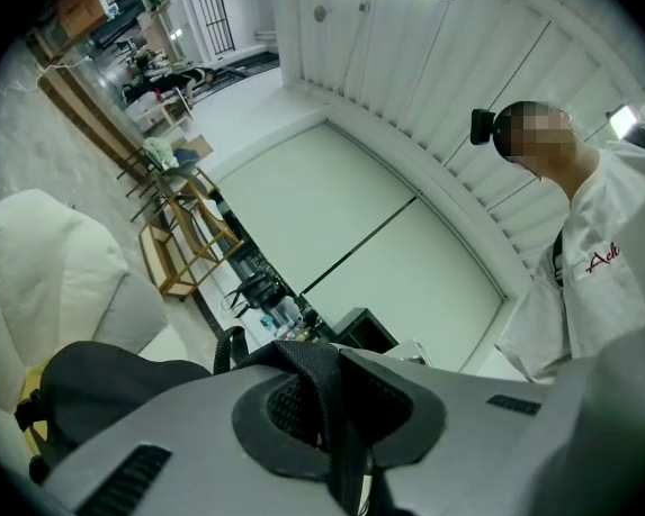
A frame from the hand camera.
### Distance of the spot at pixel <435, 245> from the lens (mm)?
1669

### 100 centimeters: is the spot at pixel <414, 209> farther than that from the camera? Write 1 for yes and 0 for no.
1

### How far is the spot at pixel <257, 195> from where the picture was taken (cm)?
183.4

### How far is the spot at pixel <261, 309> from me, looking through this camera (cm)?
151.3

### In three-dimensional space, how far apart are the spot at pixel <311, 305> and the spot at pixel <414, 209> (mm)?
1567

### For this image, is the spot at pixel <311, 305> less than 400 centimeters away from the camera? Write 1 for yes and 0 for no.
1

